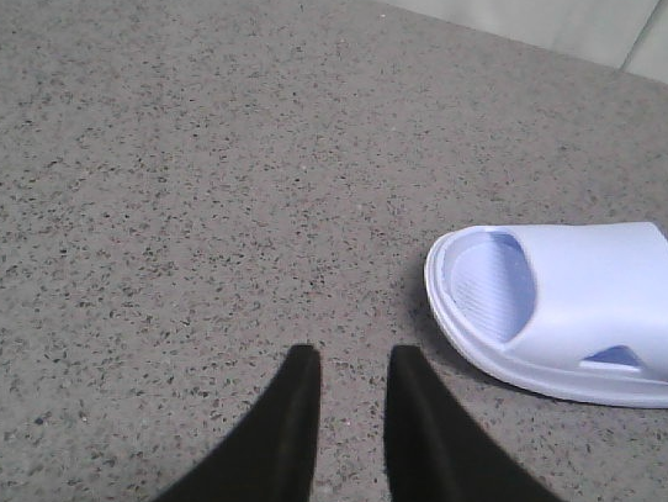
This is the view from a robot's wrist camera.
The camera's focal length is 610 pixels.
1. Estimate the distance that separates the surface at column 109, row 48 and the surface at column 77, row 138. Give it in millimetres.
roughly 91 mm
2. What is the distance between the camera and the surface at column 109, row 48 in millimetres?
roughly 396 mm
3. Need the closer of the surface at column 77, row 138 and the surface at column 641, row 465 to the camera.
the surface at column 641, row 465
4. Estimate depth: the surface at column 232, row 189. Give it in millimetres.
roughly 341 mm
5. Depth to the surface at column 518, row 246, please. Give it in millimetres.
roughly 323 mm
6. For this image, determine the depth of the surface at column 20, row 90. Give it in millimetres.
roughly 352 mm
